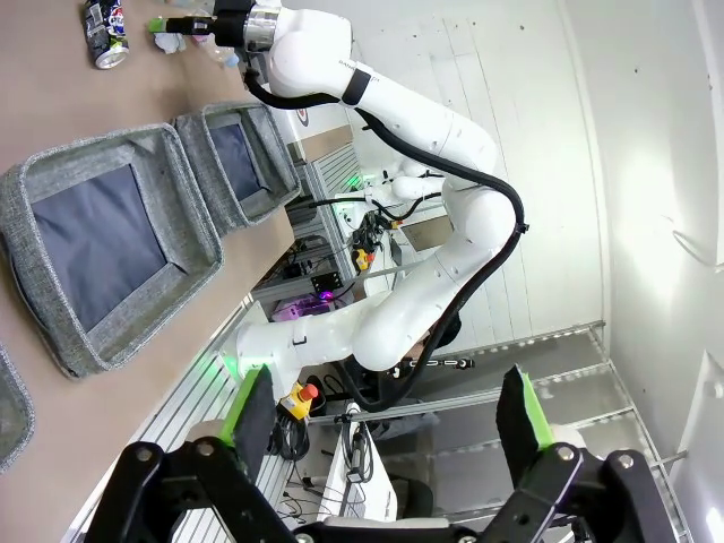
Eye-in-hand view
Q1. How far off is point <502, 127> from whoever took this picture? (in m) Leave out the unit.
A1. 3.127

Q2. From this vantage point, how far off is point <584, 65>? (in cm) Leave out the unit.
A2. 271.9

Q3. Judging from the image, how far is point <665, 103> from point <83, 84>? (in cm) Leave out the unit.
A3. 264.6

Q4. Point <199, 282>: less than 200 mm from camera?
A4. nope

